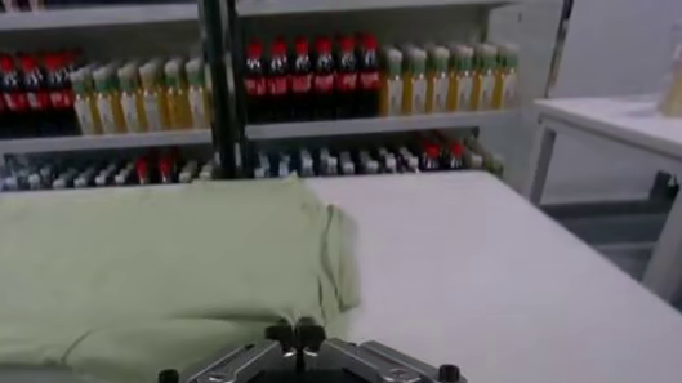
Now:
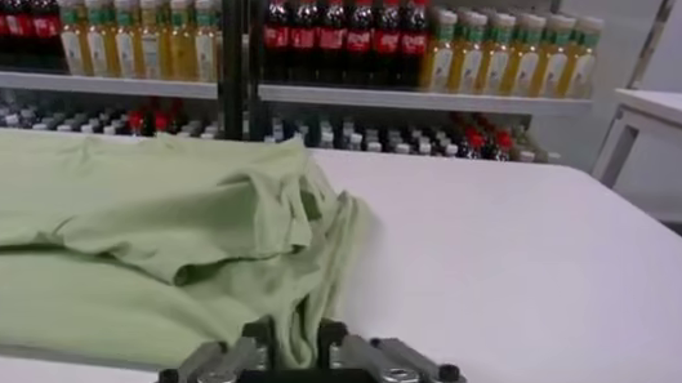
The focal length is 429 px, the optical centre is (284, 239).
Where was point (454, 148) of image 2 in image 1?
[415, 161]
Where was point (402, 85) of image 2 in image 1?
[365, 114]
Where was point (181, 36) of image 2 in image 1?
[175, 94]
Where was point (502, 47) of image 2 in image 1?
[442, 74]
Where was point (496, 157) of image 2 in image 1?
[452, 165]
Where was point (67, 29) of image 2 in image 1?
[79, 98]
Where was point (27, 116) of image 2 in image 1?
[45, 175]
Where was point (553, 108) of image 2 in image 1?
[492, 119]
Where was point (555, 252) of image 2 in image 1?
[463, 227]
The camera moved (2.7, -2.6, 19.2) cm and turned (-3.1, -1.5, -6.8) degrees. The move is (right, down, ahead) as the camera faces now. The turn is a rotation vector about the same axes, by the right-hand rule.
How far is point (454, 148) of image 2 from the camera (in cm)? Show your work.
Same point in image 1: (415, 161)
Lens distortion: small
With the camera's turn undone = (415, 161) rotated by (3.1, 1.5, 6.8) degrees = (439, 153)
Shift in x = 439 - 454 = -15 px
Pixels from centre = 439 - 284 = 155 px
Depth = (focal length · move right - pixels from centre · move ahead) / shift = (429 · 2.7 - 155 · 19.2) / (-15) = (1158.3 - 2976) / (-15) = -1817.7 / (-15) = 121.2 cm
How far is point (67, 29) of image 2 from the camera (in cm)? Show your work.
Same point in image 1: (79, 98)
Lens distortion: small
With the camera's turn undone = (79, 98) rotated by (3.1, 1.5, 6.8) degrees = (108, 51)
Shift in x = 108 - 67 = 41 px
Pixels from centre = 108 - 284 = -176 px
Depth = (focal length · move right - pixels from centre · move ahead) / shift = (429 · 2.7 - (-176) · 19.2) / 41 = (1158.3 - (-3379.2)) / 41 = 4537.5 / 41 = 110.7 cm
